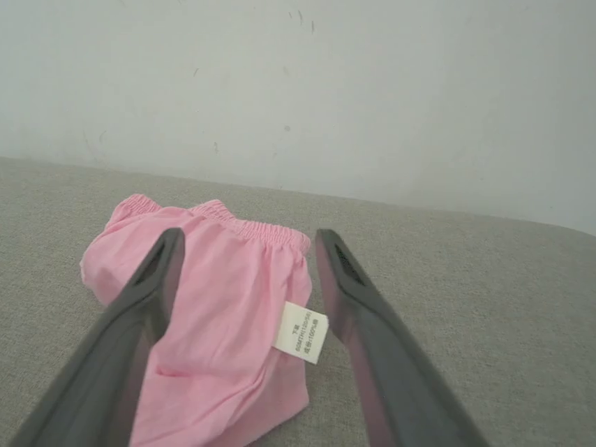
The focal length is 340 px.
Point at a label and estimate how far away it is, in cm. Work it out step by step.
Position in the image: (304, 323)
Edges: (293, 355), (309, 309)
Size in the image = sqrt((309 - 293)^2 + (355 - 309)^2) = 49 px
Real size ≈ 2.5 cm
Distance = focal length * real size / size in the image = 340 * 2.5 / 49 = 17.3 cm
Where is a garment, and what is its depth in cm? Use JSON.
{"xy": [223, 386], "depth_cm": 17.5}
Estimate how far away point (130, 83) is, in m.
0.584
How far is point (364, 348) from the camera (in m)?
0.072
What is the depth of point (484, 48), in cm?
44.1
